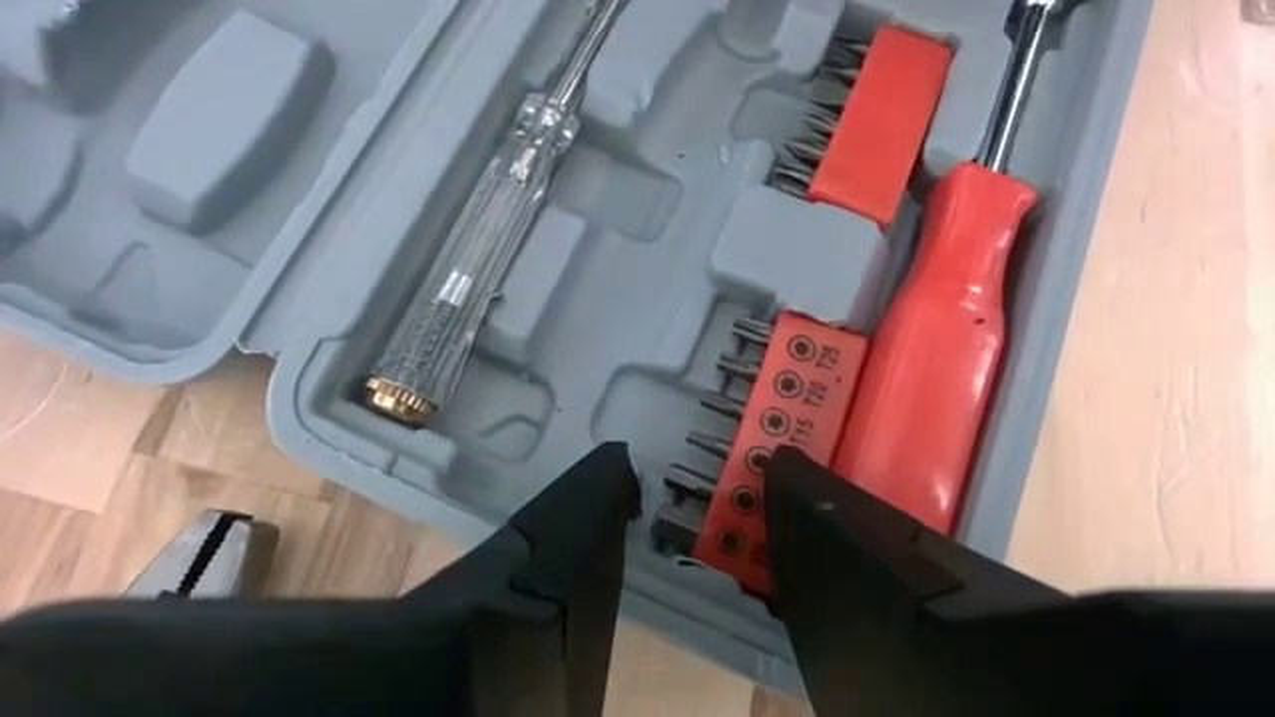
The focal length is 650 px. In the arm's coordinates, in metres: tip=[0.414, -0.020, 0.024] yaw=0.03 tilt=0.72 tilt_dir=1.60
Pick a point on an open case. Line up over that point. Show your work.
Open case: at (596, 259)
Where the gripper would land: (702, 478)
Error right in the image ≈ -0.020 m
Error up in the image ≈ 0.045 m
Image right, in the arm's axes = (cos(yaw), sin(yaw)) = (cos(0.03), sin(0.03)) = (1.000, 0.030)
Image up, in the arm's axes = (-sin(yaw), cos(yaw)) = (-0.030, 1.000)
Move = error right · image right + error up · image up = -0.020 · (1.000, 0.030) + 0.045 · (-0.030, 1.000) = (-0.021, 0.044) m
New position = tip + move = (0.414, -0.020) + (-0.021, 0.044) = (0.393, 0.024) m
Distance to move = √((-0.021)² + 0.044²) = 0.049 m
Lined up already (within 0.02 m)? 0.049 ≥ 0.02, so no
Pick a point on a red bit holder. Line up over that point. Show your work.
Red bit holder: at (809, 383)
Where the gripper would land: (702, 478)
Error right in the image ≈ 0.018 m
Error up in the image ≈ 0.015 m
Image right, in the arm's axes = (cos(yaw), sin(yaw)) = (cos(0.03), sin(0.03)) = (1.000, 0.030)
Image up, in the arm's axes = (-sin(yaw), cos(yaw)) = (-0.030, 1.000)
Move = error right · image right + error up · image up = 0.018 · (1.000, 0.030) + 0.015 · (-0.030, 1.000) = (0.018, 0.016) m
New position = tip + move = (0.414, -0.020) + (0.018, 0.016) = (0.432, -0.004) m
Distance to move = √(0.018² + 0.016²) = 0.024 m
Lined up already (within 0.02 m)? 0.024 ≥ 0.02, so no
